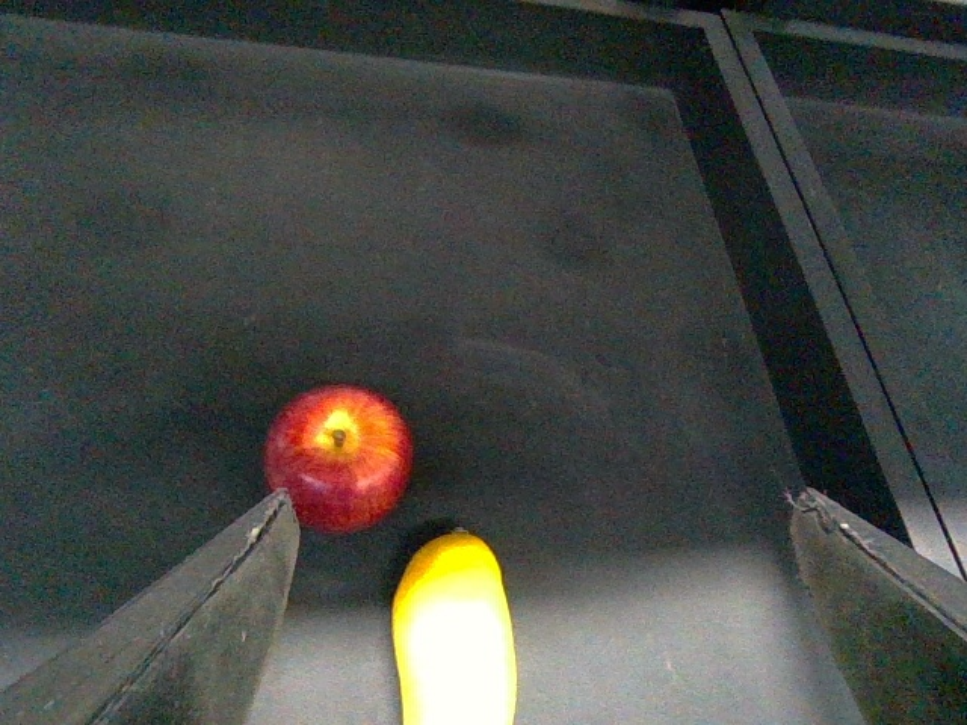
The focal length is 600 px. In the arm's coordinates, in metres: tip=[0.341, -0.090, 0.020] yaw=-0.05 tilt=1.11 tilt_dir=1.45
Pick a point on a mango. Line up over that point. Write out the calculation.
Mango: pixel (455, 636)
Going straight down, the gripper lands at: (428, 667)
Gap right in the image ≈ 0.011 m
Gap up in the image ≈ 0.013 m
Image right, in the arm's axes = (cos(yaw), sin(yaw)) = (cos(-0.05), sin(-0.05)) = (0.999, -0.050)
Image up, in the arm's axes = (-sin(yaw), cos(yaw)) = (0.050, 0.999)
Move = gap right · image right + gap up · image up = 0.011 · (0.999, -0.050) + 0.013 · (0.050, 0.999) = (0.012, 0.012) m
New position = tip + move = (0.341, -0.090) + (0.012, 0.012) = (0.353, -0.078) m
Distance to move = √(0.012² + 0.012²) = 0.017 m
Lined up to begin with (within 0.02 m)? 0.017 < 0.02, so yes
